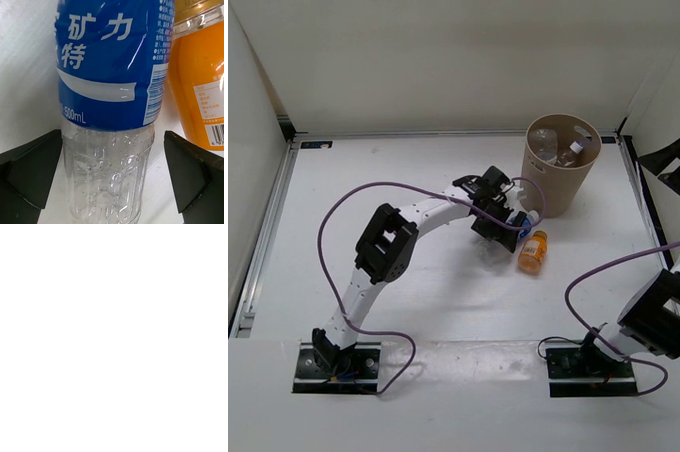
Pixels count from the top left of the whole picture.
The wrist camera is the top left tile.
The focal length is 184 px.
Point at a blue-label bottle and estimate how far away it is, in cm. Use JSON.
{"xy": [113, 61], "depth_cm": 8.2}
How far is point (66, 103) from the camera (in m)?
0.098
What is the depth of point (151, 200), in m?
0.249
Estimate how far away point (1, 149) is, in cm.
13.7
